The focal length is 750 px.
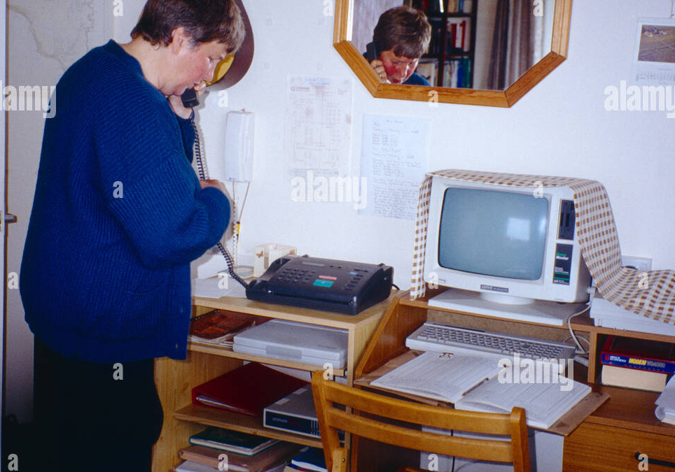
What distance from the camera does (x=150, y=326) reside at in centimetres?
170

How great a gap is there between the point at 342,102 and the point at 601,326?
109 centimetres

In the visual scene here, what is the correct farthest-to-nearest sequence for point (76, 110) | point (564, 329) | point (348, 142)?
1. point (348, 142)
2. point (564, 329)
3. point (76, 110)

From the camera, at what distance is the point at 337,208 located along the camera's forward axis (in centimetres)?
253

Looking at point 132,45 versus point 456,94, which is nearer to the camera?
point 132,45

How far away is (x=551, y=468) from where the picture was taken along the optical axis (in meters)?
2.39

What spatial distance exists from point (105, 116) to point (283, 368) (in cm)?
135

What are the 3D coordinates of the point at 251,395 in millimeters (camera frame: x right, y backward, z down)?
(-267, -2326, 496)

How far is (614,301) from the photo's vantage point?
1.90 metres

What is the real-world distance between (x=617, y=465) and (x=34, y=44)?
2.33m

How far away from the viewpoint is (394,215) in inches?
96.9

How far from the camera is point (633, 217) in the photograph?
2191 mm

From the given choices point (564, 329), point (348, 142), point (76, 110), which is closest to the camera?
point (76, 110)

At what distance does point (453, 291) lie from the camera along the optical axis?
225 centimetres

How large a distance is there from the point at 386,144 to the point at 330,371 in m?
0.80

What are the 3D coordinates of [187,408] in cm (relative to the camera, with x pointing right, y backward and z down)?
(-46, -227, 52)

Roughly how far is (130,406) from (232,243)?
3.31 feet

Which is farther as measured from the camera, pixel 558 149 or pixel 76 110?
pixel 558 149

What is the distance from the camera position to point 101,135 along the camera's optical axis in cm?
150

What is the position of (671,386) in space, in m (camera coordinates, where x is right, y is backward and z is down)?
(0.85, -1.91, 0.38)

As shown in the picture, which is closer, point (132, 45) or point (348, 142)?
point (132, 45)

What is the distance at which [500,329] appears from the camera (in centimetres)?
231

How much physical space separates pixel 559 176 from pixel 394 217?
0.54m
